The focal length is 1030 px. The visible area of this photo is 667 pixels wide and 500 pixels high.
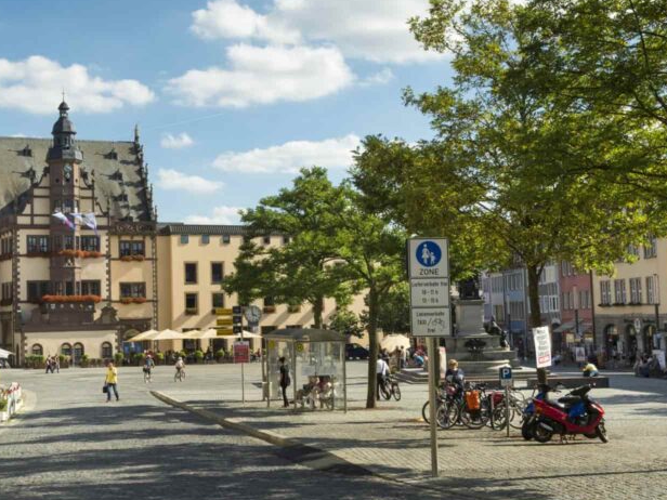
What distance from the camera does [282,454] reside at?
19.5m

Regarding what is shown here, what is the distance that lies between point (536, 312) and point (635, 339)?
171 feet

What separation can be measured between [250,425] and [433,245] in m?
11.8

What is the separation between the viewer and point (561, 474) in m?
15.4

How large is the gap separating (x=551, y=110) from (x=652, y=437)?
7603 millimetres

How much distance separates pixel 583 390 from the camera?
67.8 feet

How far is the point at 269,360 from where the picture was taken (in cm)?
3447

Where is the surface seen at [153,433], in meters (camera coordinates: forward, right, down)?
(24.02, -4.24, 4.33)

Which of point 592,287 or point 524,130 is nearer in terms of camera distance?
point 524,130

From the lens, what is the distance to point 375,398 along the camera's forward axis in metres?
31.4

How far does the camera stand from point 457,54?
2347 centimetres

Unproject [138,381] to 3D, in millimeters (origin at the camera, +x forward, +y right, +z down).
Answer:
(58559, -11230, 7573)

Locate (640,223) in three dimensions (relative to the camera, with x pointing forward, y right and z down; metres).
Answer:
(22.16, 6.37, -0.55)

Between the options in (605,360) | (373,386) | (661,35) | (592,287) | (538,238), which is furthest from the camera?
(592,287)

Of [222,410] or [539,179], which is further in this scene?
[222,410]

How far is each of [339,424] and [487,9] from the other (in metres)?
10.5

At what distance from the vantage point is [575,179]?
17.2 m

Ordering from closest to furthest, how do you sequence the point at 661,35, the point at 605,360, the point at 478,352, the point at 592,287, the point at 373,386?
the point at 661,35
the point at 373,386
the point at 478,352
the point at 605,360
the point at 592,287

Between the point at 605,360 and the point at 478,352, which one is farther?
the point at 605,360

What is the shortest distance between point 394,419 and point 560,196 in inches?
443

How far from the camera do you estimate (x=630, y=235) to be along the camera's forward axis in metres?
22.7

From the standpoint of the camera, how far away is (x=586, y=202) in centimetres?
1908

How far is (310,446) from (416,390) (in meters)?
22.8
